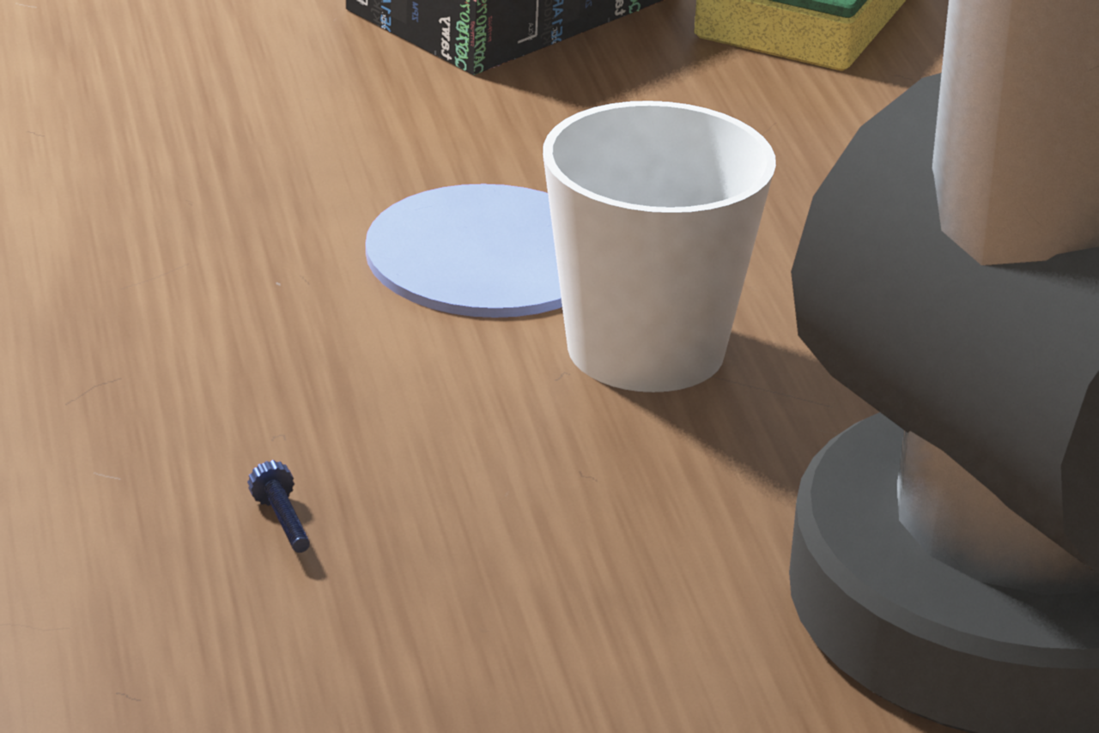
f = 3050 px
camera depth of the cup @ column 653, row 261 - 1.003 metres
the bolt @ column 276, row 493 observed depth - 0.963 metres
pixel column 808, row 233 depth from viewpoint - 0.896 metres
